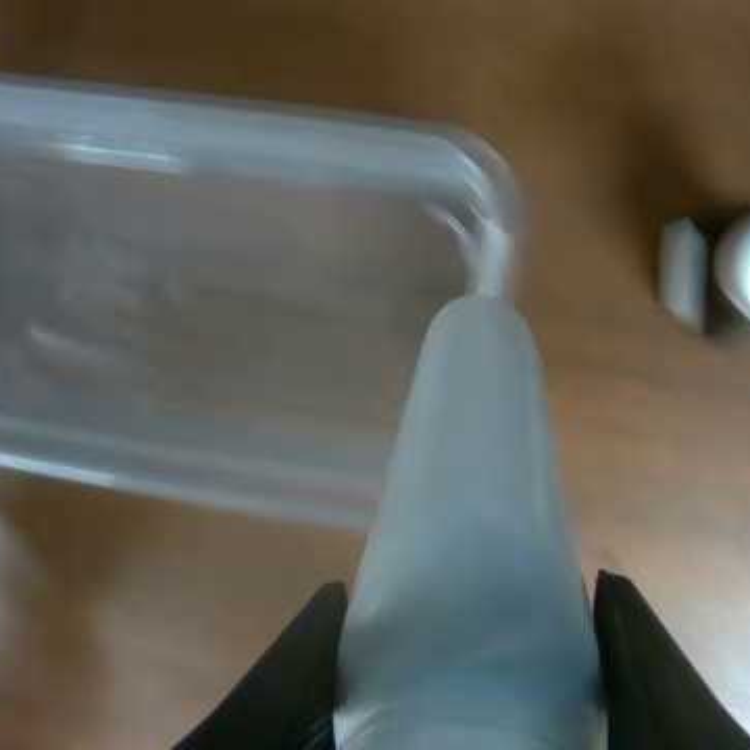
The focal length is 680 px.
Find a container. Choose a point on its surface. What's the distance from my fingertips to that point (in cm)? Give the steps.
Where the fingertips would meet: at (440, 621), depth ≈ 9.5 cm
Container: at (121, 280), depth ≈ 33.4 cm
Ahead = object depth - fingertip depth = 33.4 - 9.5 = 23.9 cm
Right of the fingertips ≈ -15.9 cm
Down from the fingertips ≈ -8.1 cm
Total distance = sqrt(ahead^2 + right^2 + down^2) = sqrt(23.9^2 + (-15.9)^2 + (-8.1)^2) = 29.8 cm
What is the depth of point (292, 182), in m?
0.316
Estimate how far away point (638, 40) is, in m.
0.289
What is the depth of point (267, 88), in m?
0.312
